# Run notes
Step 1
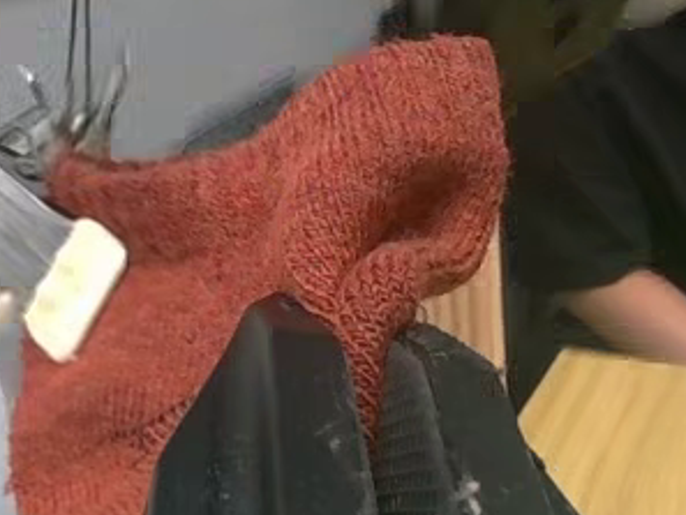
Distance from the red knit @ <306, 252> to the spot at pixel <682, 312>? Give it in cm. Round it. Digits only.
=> 80
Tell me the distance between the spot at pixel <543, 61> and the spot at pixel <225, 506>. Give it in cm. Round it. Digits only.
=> 10
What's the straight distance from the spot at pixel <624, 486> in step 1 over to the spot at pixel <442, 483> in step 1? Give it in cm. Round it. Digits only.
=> 39
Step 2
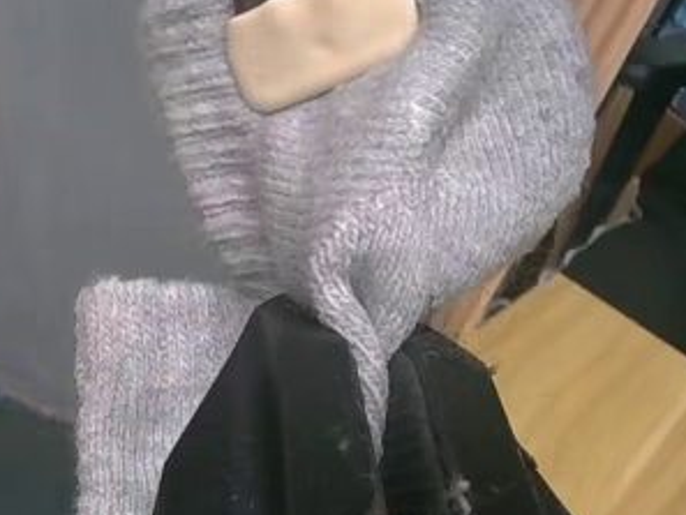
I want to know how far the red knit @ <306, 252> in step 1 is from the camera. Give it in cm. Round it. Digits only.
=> 9
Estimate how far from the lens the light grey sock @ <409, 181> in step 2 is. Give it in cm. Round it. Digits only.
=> 9
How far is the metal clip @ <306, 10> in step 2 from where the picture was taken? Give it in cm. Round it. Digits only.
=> 10
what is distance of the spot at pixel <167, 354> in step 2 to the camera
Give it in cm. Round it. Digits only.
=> 10
